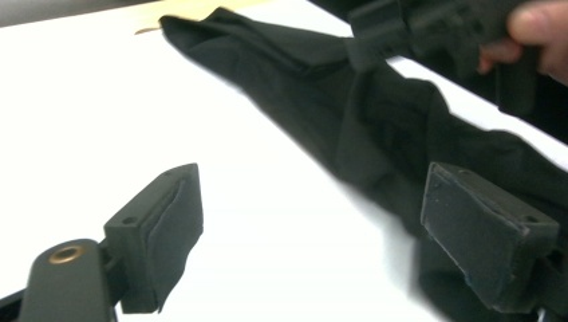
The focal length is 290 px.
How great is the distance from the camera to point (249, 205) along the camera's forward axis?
0.706 feet

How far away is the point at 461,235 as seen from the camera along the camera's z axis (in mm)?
79

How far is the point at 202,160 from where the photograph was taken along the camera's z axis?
0.761 feet

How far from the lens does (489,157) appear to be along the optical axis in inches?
11.65

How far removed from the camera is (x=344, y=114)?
30.0cm

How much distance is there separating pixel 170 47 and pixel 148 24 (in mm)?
64

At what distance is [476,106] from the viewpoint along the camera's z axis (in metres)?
0.369

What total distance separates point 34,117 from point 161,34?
6.43 inches

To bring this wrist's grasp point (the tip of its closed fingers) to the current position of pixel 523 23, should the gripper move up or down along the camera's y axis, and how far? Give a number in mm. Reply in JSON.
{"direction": "up", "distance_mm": 87}

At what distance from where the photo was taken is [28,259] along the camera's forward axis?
164 millimetres

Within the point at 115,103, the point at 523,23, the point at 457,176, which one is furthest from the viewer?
the point at 115,103

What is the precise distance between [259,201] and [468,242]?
158 millimetres

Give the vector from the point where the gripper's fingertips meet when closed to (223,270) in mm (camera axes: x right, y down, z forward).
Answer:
(-48, 61, 69)

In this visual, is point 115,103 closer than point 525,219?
No

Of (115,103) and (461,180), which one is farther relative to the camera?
(115,103)

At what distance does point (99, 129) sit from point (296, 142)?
162 millimetres

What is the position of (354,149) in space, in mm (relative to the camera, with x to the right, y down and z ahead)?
(64, -11, 265)

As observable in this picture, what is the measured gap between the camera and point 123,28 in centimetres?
33.2

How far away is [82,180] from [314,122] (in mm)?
197

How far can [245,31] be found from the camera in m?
0.357

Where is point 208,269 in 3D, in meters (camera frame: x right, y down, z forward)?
(-0.047, 0.067, 0.181)

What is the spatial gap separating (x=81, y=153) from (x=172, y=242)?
185 mm

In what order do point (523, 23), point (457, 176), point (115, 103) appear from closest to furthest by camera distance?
point (457, 176), point (523, 23), point (115, 103)

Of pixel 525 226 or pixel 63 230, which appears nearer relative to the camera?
pixel 525 226

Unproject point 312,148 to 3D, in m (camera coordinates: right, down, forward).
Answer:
(0.026, -0.012, 0.265)

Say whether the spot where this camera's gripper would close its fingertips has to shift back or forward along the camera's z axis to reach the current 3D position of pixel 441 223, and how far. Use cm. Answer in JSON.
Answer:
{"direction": "back", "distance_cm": 2.6}

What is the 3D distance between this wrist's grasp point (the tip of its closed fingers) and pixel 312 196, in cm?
12.1
